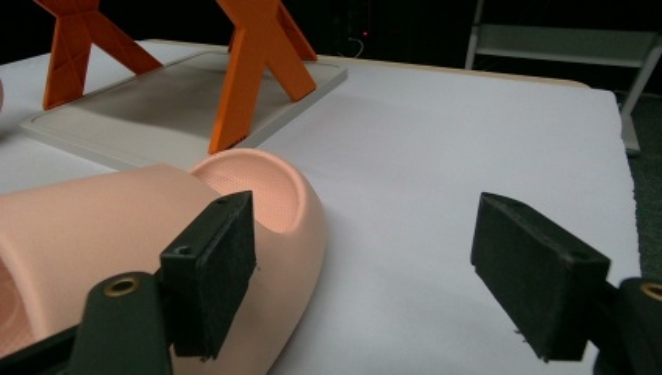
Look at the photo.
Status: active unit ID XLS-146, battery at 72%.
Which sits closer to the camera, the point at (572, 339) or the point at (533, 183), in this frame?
the point at (572, 339)
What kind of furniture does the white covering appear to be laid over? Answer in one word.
Table
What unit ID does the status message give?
The unit ID is XLS-146.
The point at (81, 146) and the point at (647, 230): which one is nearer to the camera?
the point at (81, 146)
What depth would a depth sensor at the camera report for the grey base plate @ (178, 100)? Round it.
about 14 inches
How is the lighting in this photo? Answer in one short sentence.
The work surface is dimly but clearly lit, while the background is very dark.
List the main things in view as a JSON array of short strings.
["pink slipper-like shoe", "orange crossed supports", "grey base plate", "black gripper fingers", "white table covering", "grey metal stand in the background"]
